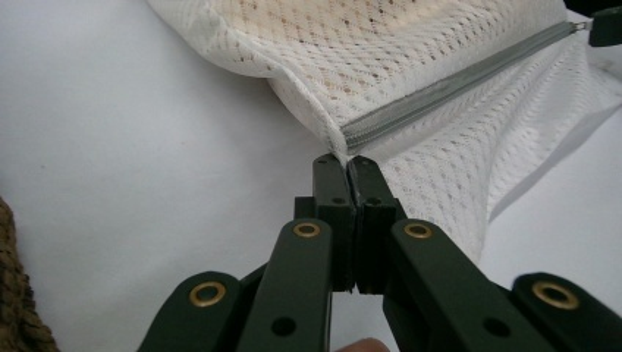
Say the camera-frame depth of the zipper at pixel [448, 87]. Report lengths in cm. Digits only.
16.5
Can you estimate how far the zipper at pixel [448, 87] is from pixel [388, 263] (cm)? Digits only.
12.2
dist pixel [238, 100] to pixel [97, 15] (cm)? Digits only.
12.0
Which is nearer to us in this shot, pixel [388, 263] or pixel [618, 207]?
pixel [388, 263]
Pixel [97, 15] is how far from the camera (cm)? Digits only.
20.2
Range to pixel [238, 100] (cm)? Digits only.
17.1
